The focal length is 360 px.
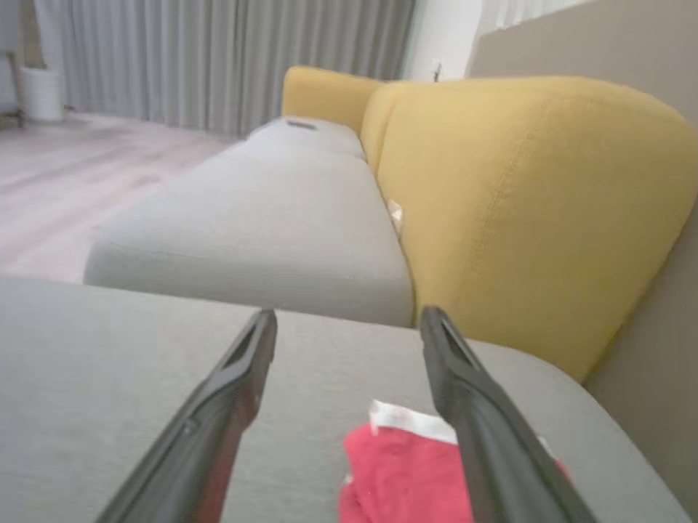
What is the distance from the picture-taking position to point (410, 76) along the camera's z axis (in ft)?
9.655

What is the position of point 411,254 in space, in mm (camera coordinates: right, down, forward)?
(129, -13, 742)

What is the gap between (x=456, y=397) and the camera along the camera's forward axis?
7.9cm

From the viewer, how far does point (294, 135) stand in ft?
5.425

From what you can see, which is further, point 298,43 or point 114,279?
point 298,43

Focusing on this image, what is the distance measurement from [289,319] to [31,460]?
242mm

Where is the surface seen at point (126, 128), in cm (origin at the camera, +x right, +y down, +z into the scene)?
(-185.6, -111.4, 302.6)

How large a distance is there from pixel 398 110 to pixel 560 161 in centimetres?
102.0

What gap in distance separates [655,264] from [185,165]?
2380 mm

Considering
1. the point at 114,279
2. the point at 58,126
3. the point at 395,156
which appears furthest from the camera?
the point at 58,126

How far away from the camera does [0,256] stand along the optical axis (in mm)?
1043

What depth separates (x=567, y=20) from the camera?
0.925 m

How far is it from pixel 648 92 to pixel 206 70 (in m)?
3.548

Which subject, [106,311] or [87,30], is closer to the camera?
[106,311]

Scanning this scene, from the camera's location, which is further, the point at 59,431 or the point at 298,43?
the point at 298,43

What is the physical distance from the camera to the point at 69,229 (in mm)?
1261

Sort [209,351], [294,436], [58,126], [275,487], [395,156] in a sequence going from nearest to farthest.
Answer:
1. [275,487]
2. [294,436]
3. [209,351]
4. [395,156]
5. [58,126]

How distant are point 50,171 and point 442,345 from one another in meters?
2.315

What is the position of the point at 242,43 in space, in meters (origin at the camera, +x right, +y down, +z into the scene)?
(-0.937, -1.916, 3.258)

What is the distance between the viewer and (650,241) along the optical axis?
0.491 m

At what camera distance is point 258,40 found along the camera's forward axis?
325.6 centimetres

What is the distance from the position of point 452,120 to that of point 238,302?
1.673ft

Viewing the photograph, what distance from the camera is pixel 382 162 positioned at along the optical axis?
1437mm
